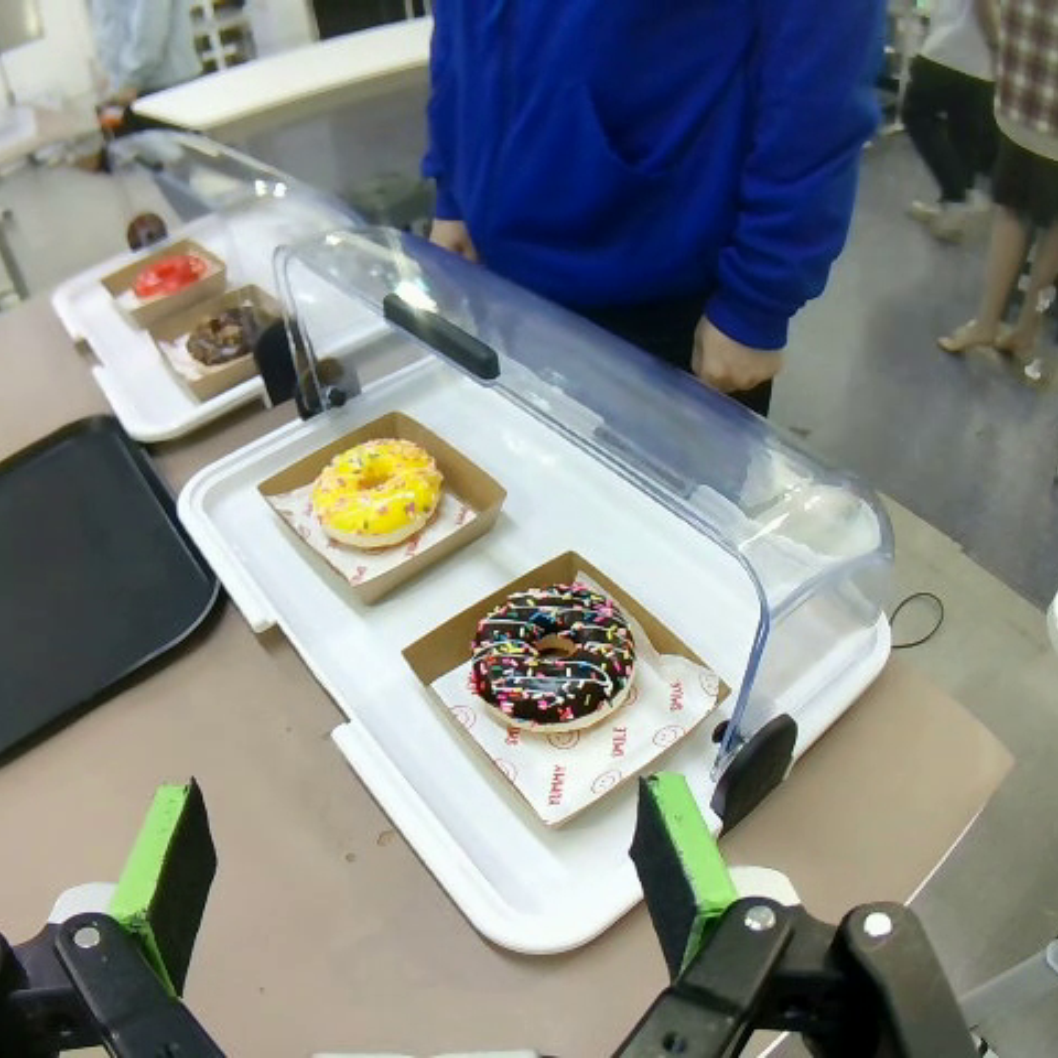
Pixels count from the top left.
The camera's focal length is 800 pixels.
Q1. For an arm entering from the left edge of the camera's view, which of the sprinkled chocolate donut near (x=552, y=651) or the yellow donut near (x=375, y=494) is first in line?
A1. The yellow donut.

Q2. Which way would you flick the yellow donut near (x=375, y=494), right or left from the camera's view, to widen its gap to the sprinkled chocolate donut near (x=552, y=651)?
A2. Left.

